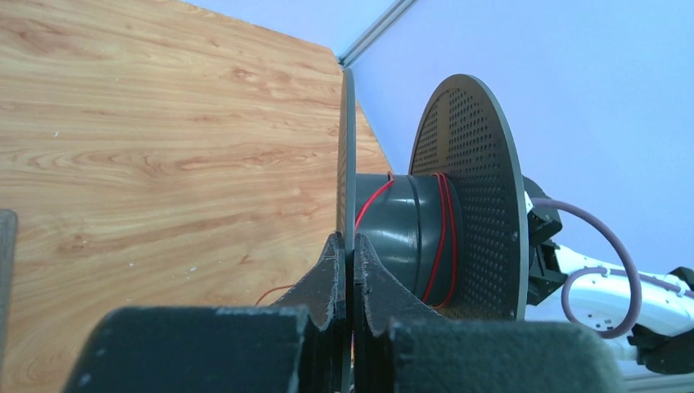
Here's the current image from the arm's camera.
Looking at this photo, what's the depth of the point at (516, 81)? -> 79.8 centimetres
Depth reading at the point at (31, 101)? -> 40.0 centimetres
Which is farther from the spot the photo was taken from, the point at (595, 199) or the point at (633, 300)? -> the point at (595, 199)
